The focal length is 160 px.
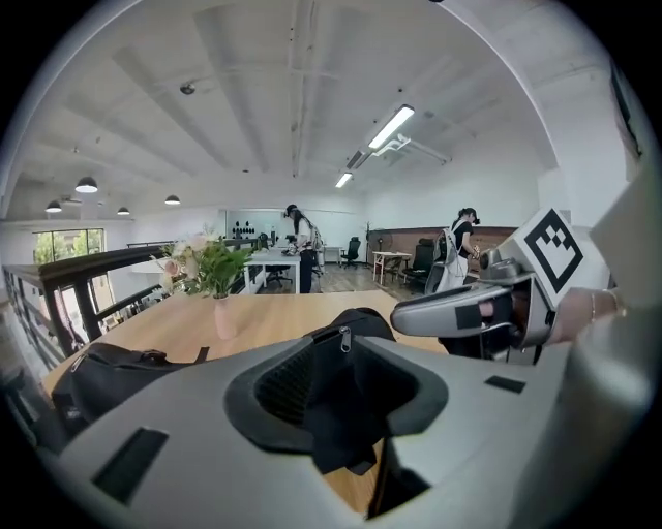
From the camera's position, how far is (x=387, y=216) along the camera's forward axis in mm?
4435

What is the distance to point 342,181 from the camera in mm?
4359

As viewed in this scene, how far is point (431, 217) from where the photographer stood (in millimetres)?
2975

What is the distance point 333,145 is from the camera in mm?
3378

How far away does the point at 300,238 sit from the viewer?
2.333 m

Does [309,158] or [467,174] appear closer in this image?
[467,174]

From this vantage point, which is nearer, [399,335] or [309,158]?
[399,335]

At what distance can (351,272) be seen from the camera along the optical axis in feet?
15.938

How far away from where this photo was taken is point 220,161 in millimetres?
3820

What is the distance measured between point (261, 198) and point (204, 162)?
2.338 metres

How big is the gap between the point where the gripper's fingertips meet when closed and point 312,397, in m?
0.086

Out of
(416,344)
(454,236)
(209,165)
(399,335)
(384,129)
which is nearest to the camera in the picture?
(416,344)

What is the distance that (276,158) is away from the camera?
162.22 inches

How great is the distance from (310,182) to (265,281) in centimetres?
400.8

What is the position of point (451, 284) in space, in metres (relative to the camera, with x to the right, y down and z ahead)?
(1.386, 0.255, 1.543)

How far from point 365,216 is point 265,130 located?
415.7 centimetres

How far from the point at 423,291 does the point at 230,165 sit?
6.824 m

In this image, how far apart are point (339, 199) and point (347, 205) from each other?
1.057 ft

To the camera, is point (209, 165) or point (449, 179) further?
point (209, 165)

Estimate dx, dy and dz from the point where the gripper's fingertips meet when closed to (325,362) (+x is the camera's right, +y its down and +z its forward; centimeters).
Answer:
(-1.5, 4.6, 3.0)

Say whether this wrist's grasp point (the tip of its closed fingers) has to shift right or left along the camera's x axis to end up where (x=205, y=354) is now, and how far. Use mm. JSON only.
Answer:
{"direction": "left", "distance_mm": 335}

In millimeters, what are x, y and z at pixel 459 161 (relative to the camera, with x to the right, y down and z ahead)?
(2434, -1931, 2157)

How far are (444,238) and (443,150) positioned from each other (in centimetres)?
240.9

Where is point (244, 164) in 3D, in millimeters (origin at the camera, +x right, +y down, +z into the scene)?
(-2925, -3297, 4328)

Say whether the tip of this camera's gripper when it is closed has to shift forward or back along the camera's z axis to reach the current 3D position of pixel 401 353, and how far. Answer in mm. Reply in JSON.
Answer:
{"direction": "back", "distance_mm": 34}

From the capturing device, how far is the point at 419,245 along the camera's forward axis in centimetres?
321.9

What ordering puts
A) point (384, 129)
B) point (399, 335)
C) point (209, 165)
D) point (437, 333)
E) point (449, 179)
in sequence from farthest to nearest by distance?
1. point (209, 165)
2. point (449, 179)
3. point (384, 129)
4. point (399, 335)
5. point (437, 333)
